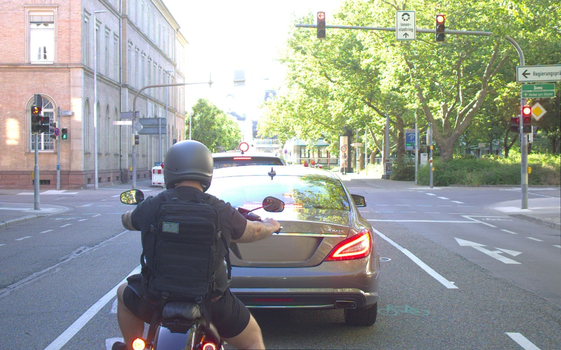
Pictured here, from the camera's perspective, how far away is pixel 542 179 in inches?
2037

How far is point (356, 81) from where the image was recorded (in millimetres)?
69807

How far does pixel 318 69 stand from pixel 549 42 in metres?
27.3

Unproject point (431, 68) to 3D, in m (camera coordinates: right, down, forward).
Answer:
(9.72, -6.53, 63.73)

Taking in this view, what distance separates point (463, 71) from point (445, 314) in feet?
169

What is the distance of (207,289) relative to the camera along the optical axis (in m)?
4.89

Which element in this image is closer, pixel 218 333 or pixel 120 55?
pixel 218 333

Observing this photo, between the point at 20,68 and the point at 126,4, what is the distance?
1303 cm

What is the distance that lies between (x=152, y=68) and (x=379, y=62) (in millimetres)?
17534

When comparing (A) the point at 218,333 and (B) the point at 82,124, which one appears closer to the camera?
(A) the point at 218,333

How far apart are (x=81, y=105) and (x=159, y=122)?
1657 cm

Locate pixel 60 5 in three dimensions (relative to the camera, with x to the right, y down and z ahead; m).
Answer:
(-10.47, -7.94, 48.18)

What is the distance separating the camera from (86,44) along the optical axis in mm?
48229

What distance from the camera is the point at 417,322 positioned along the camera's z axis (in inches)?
367

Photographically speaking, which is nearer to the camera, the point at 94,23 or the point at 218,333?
the point at 218,333

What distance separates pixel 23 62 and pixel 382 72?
3032 centimetres

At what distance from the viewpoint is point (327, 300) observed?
786 centimetres

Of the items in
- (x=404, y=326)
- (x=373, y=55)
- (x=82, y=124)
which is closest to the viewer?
(x=404, y=326)

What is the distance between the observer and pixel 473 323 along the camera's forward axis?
9327 mm

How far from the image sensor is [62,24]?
159 feet

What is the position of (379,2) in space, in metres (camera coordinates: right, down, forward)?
(5.85, -9.72, 57.83)

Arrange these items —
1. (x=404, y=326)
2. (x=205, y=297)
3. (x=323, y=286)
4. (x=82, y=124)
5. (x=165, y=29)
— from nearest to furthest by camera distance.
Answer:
1. (x=205, y=297)
2. (x=323, y=286)
3. (x=404, y=326)
4. (x=82, y=124)
5. (x=165, y=29)

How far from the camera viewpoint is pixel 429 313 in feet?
32.6
